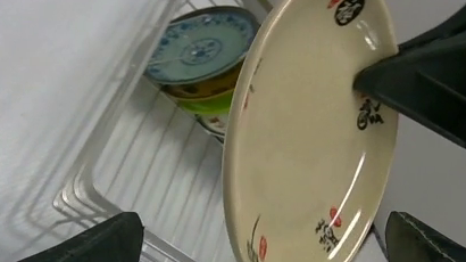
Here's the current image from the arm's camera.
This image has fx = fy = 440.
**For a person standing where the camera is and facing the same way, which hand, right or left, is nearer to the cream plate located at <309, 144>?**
right

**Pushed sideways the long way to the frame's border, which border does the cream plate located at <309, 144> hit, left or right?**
left

